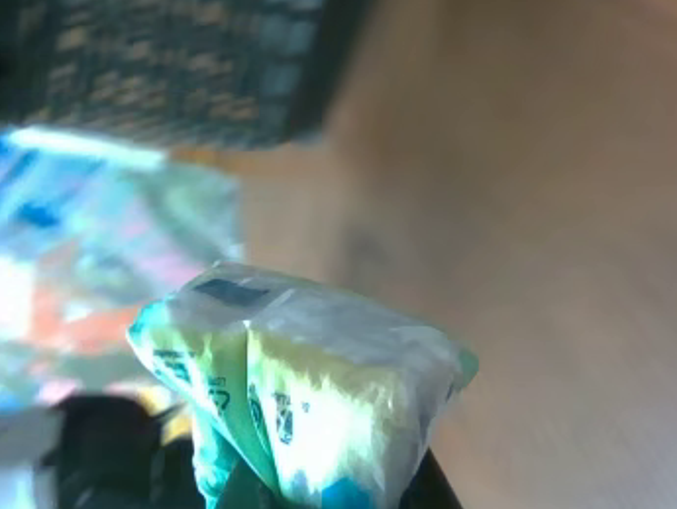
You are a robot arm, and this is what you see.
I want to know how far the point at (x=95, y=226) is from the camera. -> 0.991 m
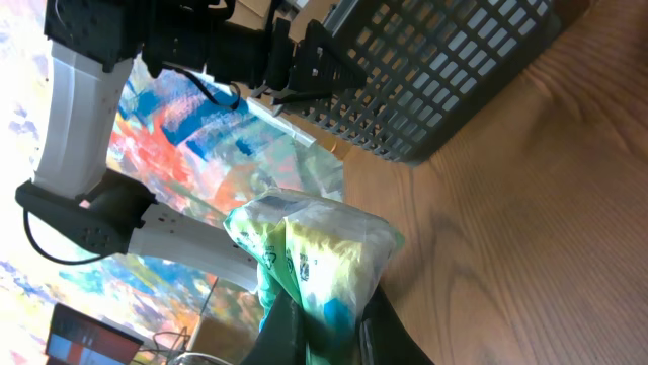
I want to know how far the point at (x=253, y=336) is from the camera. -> 1.578 m
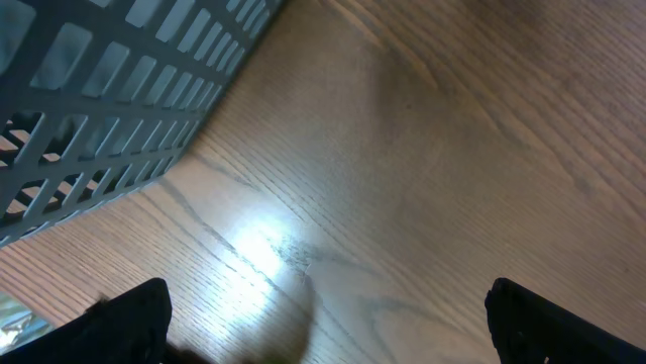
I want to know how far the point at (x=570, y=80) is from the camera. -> 0.302 m
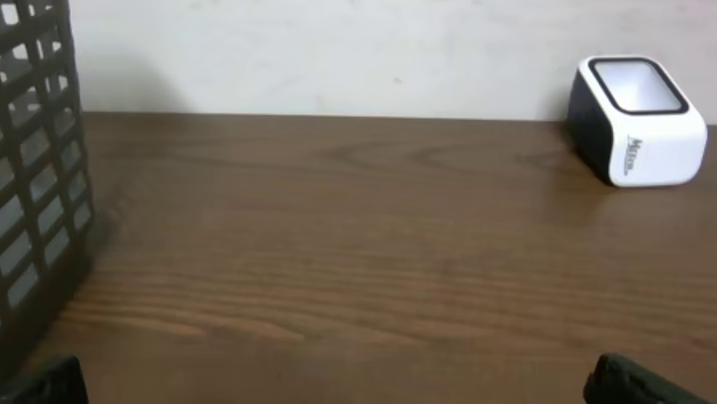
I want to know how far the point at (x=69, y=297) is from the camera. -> 0.339 m
